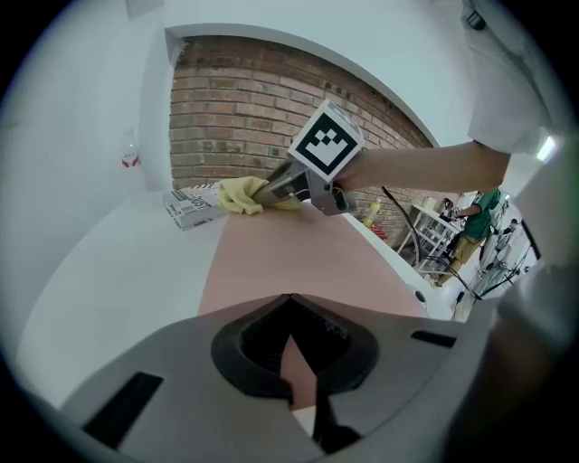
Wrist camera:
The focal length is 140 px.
(1) How far is pixel x=350, y=226 from pixel x=176, y=169 (centimeters)? Tell me briefly.
Solution: Roughly 75.0 cm.
(2) Based on this photo, what's the distance between pixel x=276, y=202 and pixel x=404, y=255 (centimeters)? Answer in a sentence.
Solution: That's roughly 224.0 cm.
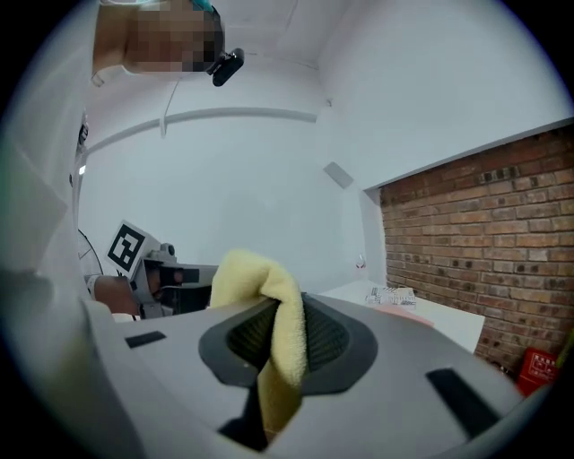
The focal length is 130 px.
(3) How far is pixel x=209, y=213 from pixel x=231, y=238 (centimeters)? Tell me briefly.
Solution: Roughly 21.0 cm.
(4) Based on this photo, what's the distance between pixel x=334, y=216 and pixel x=397, y=178 (centimeters)? Answer in a sentence.
Solution: That's roughly 49.7 cm.
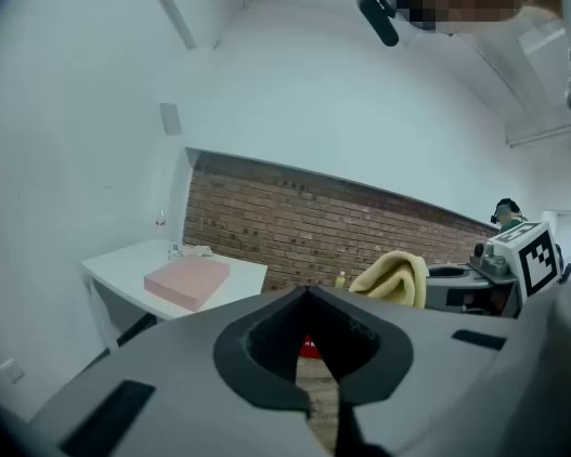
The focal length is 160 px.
(5) How far is pixel x=310, y=273 from pixel x=297, y=134 (centimeters)? Tell me briefly.
Solution: Roughly 102.4 cm.
(6) Based on this photo, what's the distance between pixel x=158, y=201 and pixel x=206, y=259 (centimeters)? Answer in a sentence.
Solution: That's roughly 59.0 cm.
